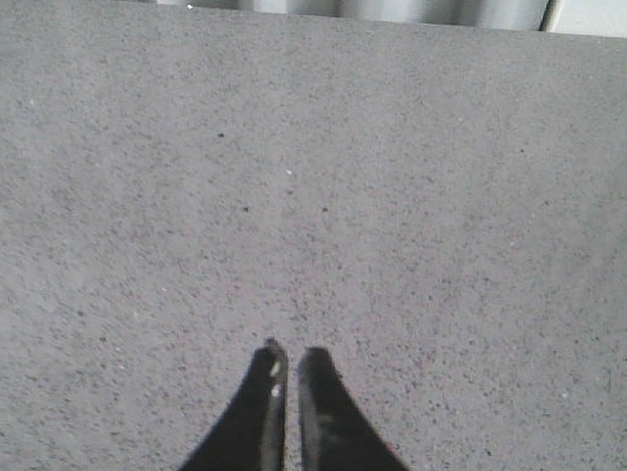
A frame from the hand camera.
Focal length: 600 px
Operator: Measure the point at x=404, y=167 to the point at x=328, y=34, straight line. [cm]
Robot: Straight line: 21.0 cm.
Operator: I need to know: is the point at x=328, y=34 over 100 cm from the camera?
Robot: No.
Operator: If you stretched a string from the point at x=392, y=296 straight to the point at x=392, y=329, how long would it be in cm?
Robot: About 2.5 cm apart.
Operator: At what distance from the camera does the point at x=45, y=268 appear in cm?
Robot: I'd estimate 40.9 cm.
Operator: What is the depth value of the point at x=542, y=233 in cm?
Robot: The depth is 44.5 cm.
